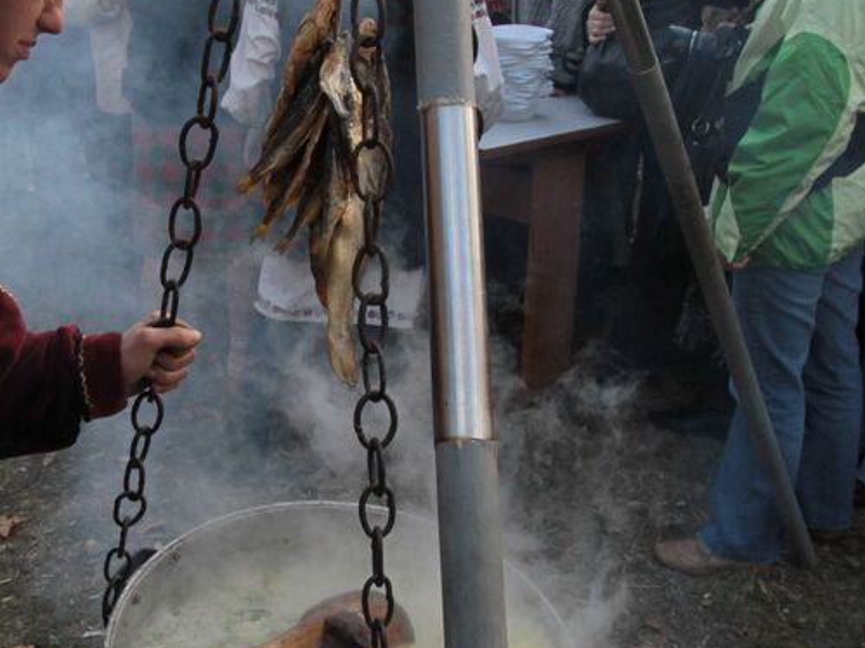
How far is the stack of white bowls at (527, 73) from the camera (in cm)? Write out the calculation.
Edge pixels: (519, 24), (528, 119)
Physical span ≈ 37.2 cm
Apparent span = √((528 - 519)² + (119 - 24)²) = 95 px
Focal length ≈ 1170 px
Distance from the camera = focal length · physical span / apparent span = 1170 · 37.2 / 95 = 458.1 cm
